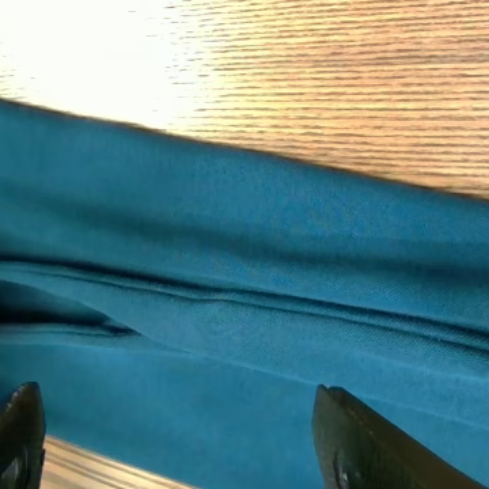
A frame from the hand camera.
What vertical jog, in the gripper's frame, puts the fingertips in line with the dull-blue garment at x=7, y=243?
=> 3.9 cm down.
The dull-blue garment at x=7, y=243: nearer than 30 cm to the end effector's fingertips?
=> Yes.
